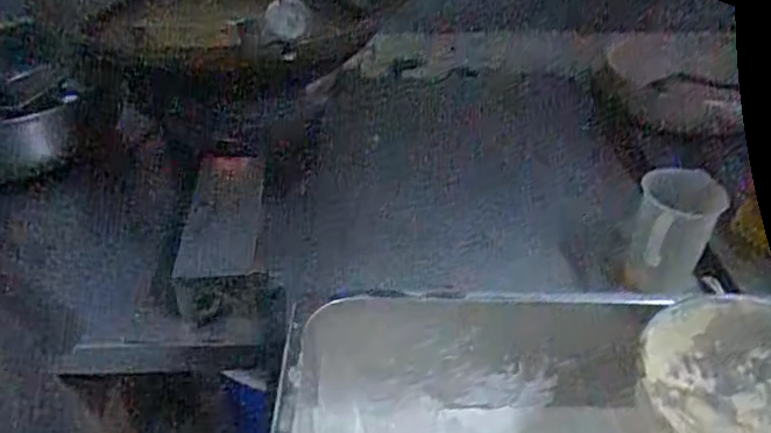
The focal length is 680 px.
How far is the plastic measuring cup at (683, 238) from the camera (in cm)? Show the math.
Edge pixels: (677, 167), (677, 294)
True size ≈ 15.4 cm
Size in pixels = 294 - 167 = 127 px
Distance = focal length · true size / size in pixels = 680 · 15.4 / 127 = 82.5 cm
